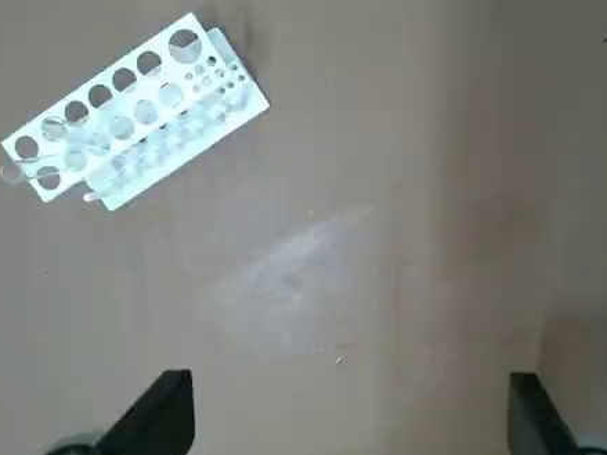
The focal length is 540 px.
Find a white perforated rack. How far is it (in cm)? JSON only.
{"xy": [129, 126], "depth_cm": 50.1}
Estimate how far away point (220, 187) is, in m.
0.608
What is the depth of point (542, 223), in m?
0.620
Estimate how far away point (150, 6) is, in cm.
57.2
